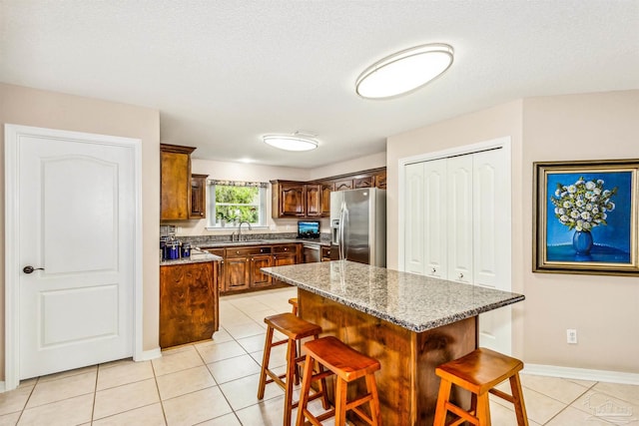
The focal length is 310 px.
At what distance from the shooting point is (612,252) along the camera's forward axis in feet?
8.54

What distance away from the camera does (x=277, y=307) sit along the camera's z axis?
15.6 ft

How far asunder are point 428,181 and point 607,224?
161 centimetres

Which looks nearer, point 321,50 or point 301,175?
point 321,50

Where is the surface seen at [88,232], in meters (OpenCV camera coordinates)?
(-2.11, 0.18, 2.80)

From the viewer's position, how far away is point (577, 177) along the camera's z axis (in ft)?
8.82

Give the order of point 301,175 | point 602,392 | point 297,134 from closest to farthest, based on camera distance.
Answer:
1. point 602,392
2. point 297,134
3. point 301,175

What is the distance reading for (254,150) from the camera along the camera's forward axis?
498 centimetres

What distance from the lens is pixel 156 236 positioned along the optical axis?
307 centimetres

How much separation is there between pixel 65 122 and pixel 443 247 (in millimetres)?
3872

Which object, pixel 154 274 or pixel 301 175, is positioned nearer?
pixel 154 274

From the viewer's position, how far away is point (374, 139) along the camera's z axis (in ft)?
14.0

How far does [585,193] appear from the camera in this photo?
2664 millimetres

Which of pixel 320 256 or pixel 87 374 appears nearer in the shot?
pixel 87 374

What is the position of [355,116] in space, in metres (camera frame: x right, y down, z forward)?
(0.39, -1.04, 3.32)

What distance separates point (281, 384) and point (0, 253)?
8.15ft

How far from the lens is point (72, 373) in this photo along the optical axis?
2734 millimetres

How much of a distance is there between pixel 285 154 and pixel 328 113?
214cm

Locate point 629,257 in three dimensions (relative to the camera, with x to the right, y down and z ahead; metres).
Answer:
(2.57, 0.37, 2.55)

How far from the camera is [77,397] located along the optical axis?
2.37 metres

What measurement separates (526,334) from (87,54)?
413 centimetres

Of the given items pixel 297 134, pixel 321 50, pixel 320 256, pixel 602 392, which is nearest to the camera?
pixel 321 50

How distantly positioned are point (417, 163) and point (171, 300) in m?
3.19
